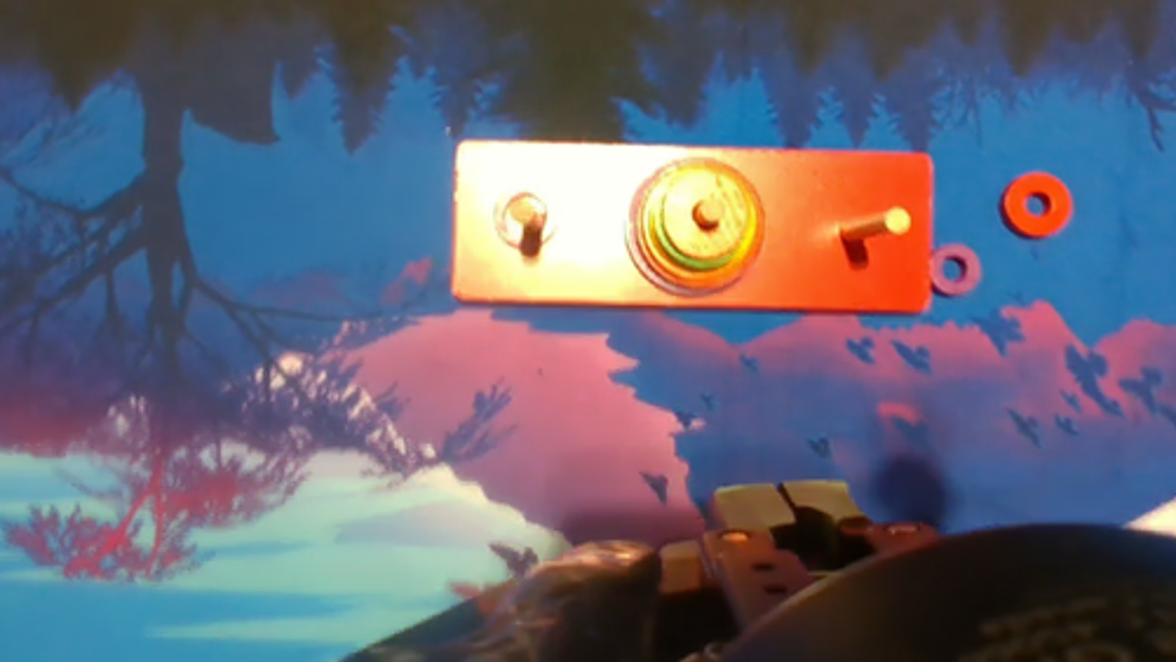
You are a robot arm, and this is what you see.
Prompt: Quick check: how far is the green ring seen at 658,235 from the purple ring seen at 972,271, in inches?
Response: 5.0 inches

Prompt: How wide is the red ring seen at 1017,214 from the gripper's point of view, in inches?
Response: 1.0 inches

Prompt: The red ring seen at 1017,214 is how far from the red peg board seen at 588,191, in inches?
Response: 6.4 inches

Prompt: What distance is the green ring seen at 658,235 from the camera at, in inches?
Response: 14.3 inches

